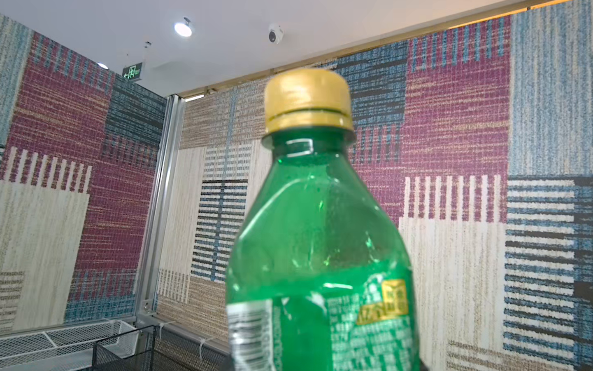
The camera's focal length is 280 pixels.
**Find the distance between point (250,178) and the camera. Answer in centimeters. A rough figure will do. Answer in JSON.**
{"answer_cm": 61}

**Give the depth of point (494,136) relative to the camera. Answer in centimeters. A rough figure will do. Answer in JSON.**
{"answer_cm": 36}

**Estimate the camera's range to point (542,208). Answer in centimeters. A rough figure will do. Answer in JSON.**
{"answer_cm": 32}

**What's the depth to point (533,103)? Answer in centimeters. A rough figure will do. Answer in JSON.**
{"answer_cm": 34}

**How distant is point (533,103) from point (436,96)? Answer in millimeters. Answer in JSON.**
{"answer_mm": 124}

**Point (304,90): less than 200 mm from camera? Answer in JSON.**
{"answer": true}

